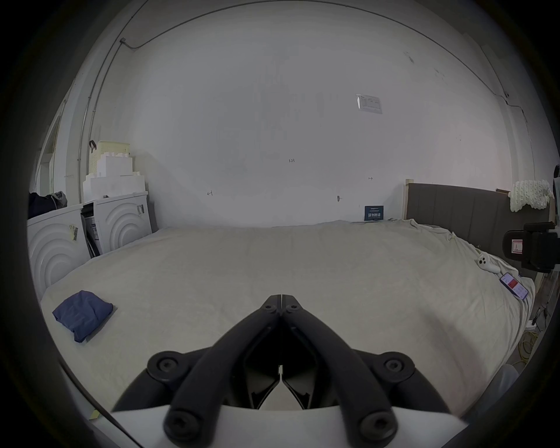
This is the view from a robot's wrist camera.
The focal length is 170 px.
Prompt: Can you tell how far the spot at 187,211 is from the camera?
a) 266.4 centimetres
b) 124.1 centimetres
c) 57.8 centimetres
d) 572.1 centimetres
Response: b

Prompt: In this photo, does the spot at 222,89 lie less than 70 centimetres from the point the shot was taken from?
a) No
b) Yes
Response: a

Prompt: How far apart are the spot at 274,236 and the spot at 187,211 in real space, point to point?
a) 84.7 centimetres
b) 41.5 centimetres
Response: a

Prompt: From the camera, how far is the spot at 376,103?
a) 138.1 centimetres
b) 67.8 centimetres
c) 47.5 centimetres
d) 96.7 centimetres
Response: d

